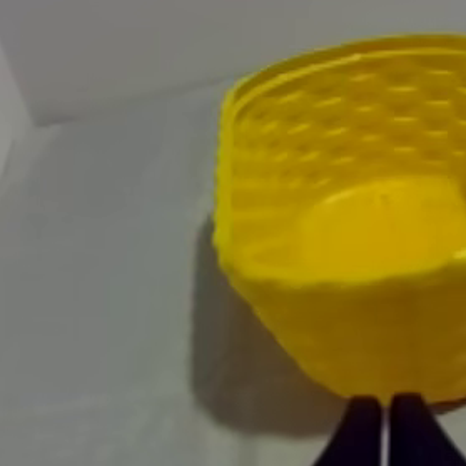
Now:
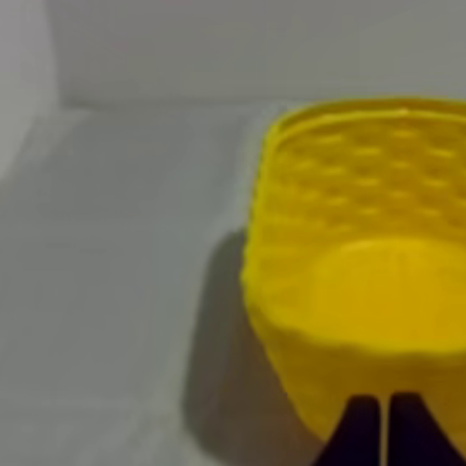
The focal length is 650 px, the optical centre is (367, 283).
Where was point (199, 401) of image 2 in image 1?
[207, 376]
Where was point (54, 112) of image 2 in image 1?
[28, 134]
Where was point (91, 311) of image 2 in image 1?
[91, 312]
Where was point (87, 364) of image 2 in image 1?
[95, 363]
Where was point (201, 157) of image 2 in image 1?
[175, 145]
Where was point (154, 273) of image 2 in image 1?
[146, 263]
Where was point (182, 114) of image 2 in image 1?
[151, 108]
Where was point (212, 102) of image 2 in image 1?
[179, 91]
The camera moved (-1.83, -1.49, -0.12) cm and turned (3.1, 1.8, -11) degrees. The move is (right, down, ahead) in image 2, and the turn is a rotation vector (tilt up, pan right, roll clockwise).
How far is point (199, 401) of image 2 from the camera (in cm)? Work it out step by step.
Same point in image 1: (207, 376)
Lens distortion: too large to triangulate
Estimated depth ≈ 36.7 cm
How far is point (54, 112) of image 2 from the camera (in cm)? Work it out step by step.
Same point in image 1: (28, 134)
Lens distortion: too large to triangulate
Estimated depth ≈ 65.1 cm
